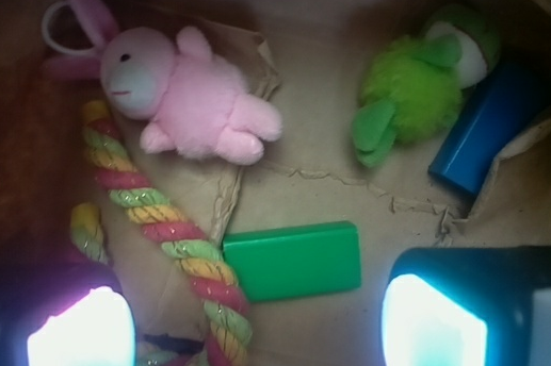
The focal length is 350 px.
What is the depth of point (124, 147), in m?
0.166
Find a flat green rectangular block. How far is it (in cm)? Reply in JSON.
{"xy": [293, 260], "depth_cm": 16.5}
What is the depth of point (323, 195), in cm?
17.9
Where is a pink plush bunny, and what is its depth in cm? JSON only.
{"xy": [184, 102], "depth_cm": 14.5}
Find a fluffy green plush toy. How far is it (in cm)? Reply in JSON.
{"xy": [419, 92], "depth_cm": 14.0}
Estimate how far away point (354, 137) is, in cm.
15.3
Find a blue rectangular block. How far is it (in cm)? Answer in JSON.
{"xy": [483, 129], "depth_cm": 15.8}
